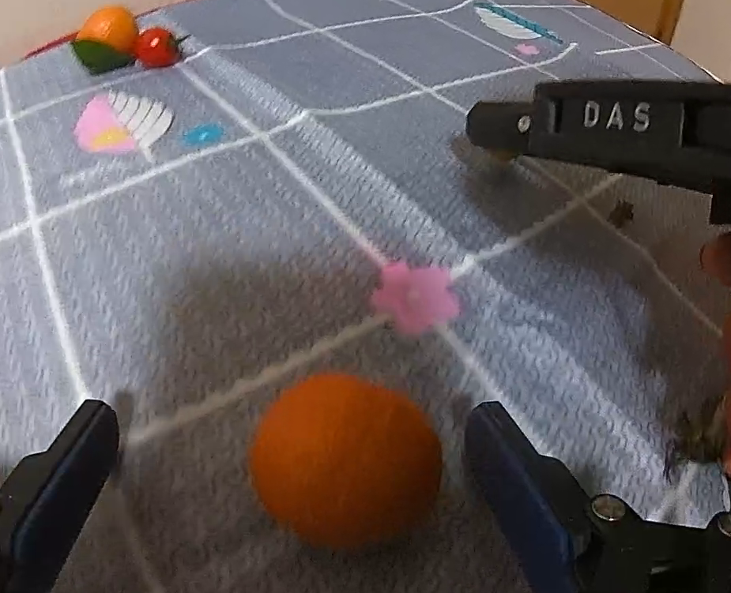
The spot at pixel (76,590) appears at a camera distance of 8.7 centimeters.
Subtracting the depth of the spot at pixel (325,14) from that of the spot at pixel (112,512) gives -22.1 centimeters.
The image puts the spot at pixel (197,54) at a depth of 26.0 centimeters.
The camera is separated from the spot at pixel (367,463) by 8.7 centimeters.
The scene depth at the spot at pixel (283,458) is 8.5 centimeters.
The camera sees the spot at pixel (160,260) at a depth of 15.5 centimeters.
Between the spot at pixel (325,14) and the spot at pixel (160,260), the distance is 26.5 centimeters.
